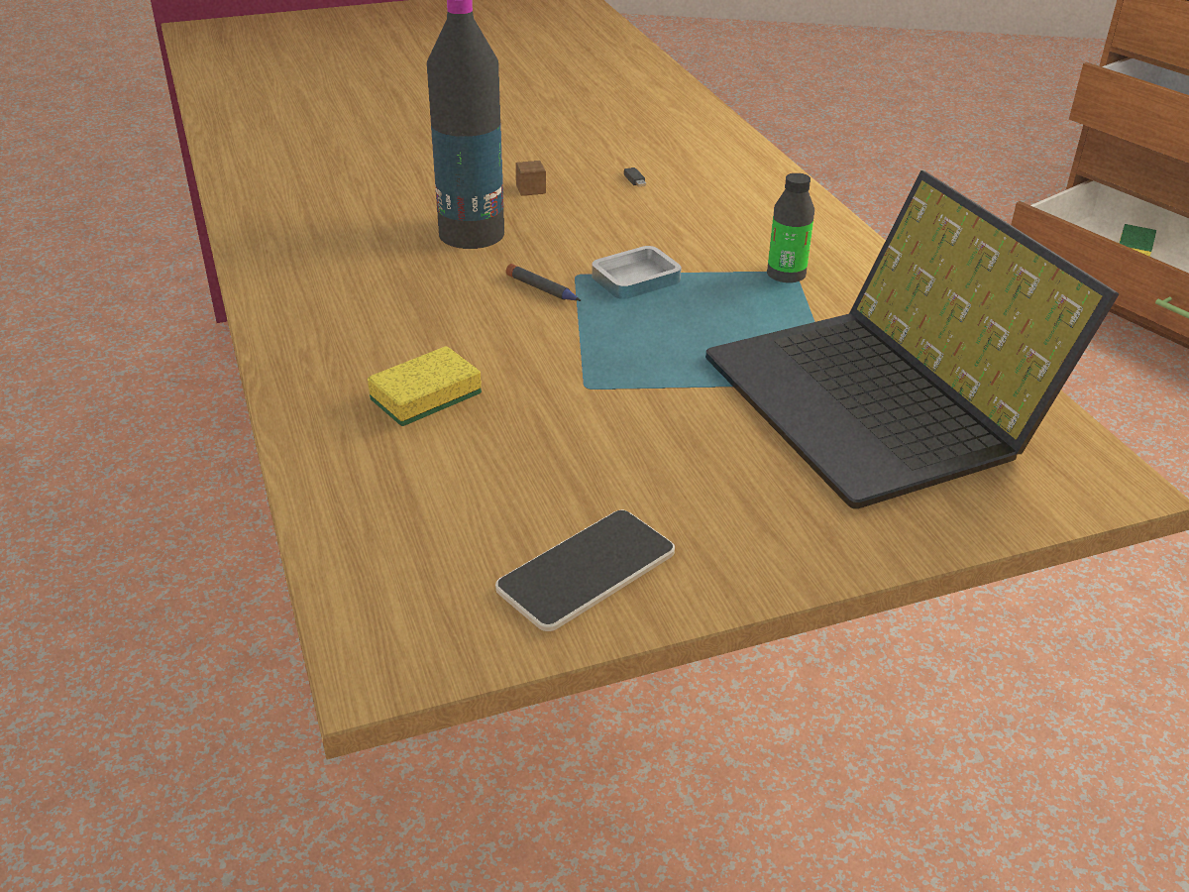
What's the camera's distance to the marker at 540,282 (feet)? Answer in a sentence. Looking through the camera, the marker at 540,282 is about 4.9 feet away.
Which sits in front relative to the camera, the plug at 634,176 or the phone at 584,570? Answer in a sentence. In the depth comparison of the plug at 634,176 and the phone at 584,570, the closer one is the phone.
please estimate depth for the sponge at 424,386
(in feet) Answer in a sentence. The depth of the sponge at 424,386 is 4.2 feet.
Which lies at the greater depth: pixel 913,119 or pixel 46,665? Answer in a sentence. Comparing how far pixel 913,119 and pixel 46,665 are from the camera, the farther is pixel 913,119.
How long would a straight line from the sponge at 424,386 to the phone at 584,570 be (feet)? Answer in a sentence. The vector from the sponge at 424,386 to the phone at 584,570 has a length of 1.0 feet.
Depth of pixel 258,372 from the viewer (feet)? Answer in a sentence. Pixel 258,372 appears at a camera distance of 4.4 feet.
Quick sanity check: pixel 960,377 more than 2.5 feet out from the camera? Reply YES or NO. YES
